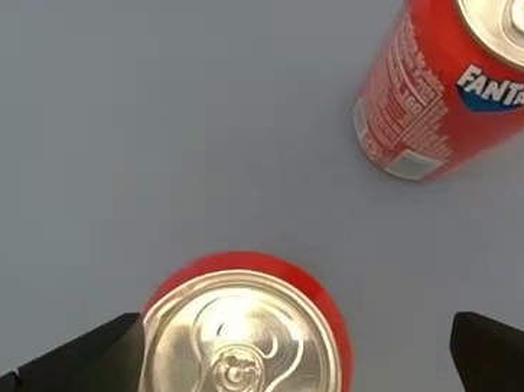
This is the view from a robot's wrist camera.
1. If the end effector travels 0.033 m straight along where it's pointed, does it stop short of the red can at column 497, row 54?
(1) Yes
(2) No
1
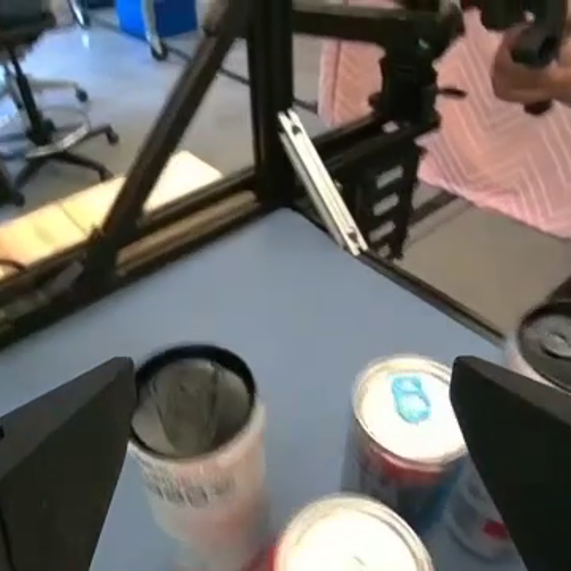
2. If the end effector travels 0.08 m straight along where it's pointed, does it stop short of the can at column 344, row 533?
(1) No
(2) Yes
1
